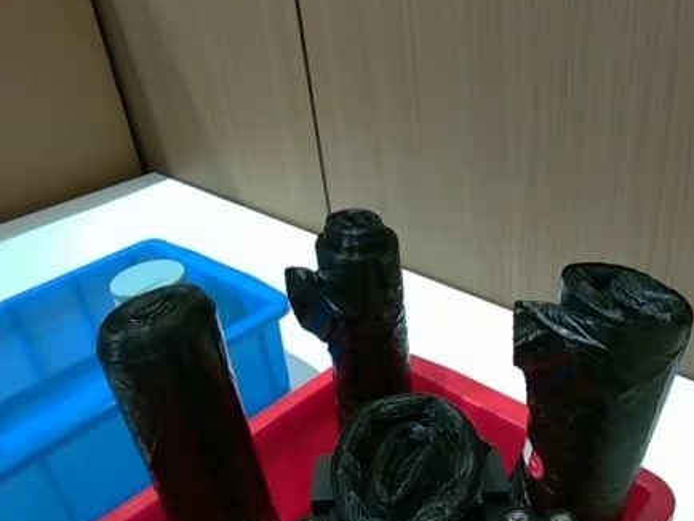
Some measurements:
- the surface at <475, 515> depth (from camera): 5.5in
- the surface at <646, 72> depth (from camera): 13.4in
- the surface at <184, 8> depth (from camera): 26.5in
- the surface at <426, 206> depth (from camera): 20.3in
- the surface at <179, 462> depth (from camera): 9.2in
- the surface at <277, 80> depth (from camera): 23.7in
